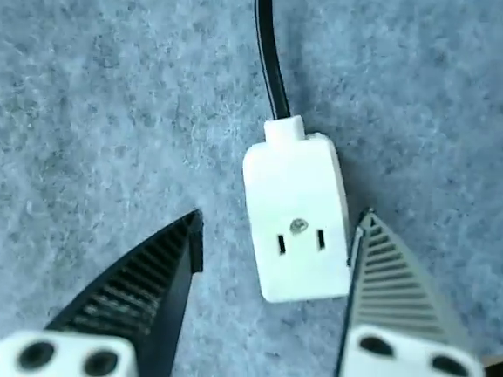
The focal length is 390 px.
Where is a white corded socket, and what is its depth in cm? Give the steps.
Position in the image: (292, 176)
Opposite edges: (284, 119), (310, 299)
Size in pixels = sqrt((310 - 284)**2 + (299 - 119)**2) = 182 px
Actual size ~ 5.7 cm
Depth = focal length * actual size / size in pixels = 390 * 5.7 / 182 = 12.2 cm
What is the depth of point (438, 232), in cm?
13.2
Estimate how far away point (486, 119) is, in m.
0.121
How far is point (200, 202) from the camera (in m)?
0.148
